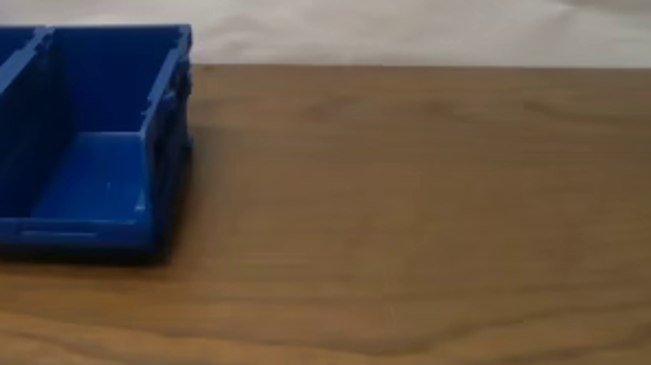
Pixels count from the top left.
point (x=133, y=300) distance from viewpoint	35.9 cm
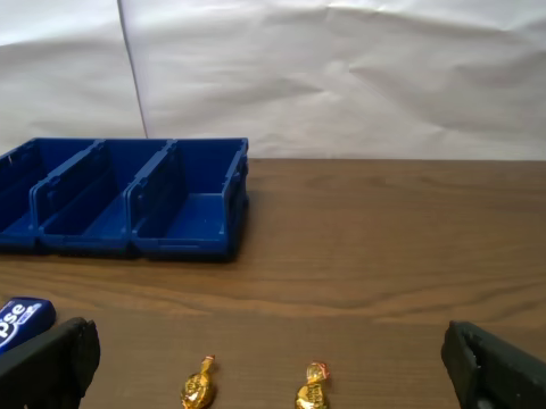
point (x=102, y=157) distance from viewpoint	47.6 cm
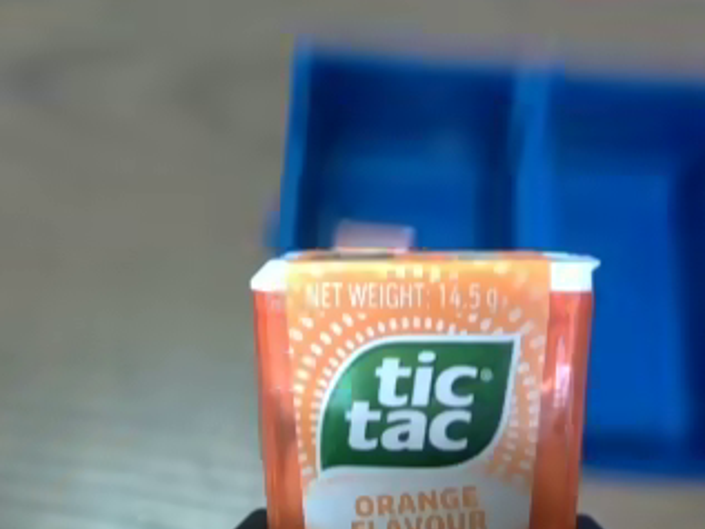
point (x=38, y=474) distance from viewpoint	31.9 cm
